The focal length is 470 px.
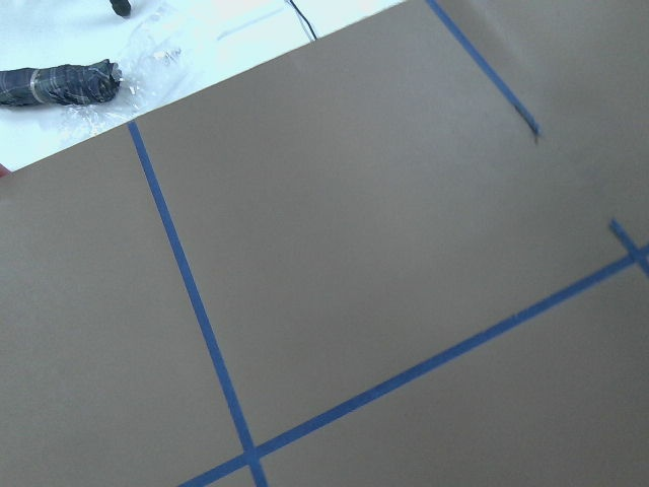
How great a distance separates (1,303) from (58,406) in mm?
133

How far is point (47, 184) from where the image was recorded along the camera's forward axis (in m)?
0.540

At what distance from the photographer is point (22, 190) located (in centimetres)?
53.9

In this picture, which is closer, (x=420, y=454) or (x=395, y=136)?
(x=420, y=454)

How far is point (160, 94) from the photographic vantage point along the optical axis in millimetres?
696

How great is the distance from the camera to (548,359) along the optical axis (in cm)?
41.9

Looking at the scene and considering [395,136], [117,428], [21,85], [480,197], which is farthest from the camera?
[21,85]

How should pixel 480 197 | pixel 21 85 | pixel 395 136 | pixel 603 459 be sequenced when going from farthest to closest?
pixel 21 85
pixel 395 136
pixel 480 197
pixel 603 459

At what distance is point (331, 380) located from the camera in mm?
430

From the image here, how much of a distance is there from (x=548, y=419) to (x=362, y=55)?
441mm

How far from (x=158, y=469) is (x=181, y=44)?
0.590 meters

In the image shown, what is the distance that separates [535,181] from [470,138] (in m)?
0.083

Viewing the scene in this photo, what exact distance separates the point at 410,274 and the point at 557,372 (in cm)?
15.5

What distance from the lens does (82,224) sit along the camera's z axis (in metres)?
0.515

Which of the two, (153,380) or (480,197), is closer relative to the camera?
(153,380)

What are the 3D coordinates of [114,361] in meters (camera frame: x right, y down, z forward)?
(-0.203, 0.111, 0.453)

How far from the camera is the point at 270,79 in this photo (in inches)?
22.46

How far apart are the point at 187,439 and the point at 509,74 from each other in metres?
0.514

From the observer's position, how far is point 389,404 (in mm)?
415

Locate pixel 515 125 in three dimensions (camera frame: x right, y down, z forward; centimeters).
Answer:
(20.9, -13.3, 51.7)

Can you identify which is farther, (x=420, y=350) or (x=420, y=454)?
(x=420, y=350)

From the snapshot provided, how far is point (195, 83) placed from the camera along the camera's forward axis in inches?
28.02

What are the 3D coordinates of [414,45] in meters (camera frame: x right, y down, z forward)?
(0.108, -0.244, 0.571)
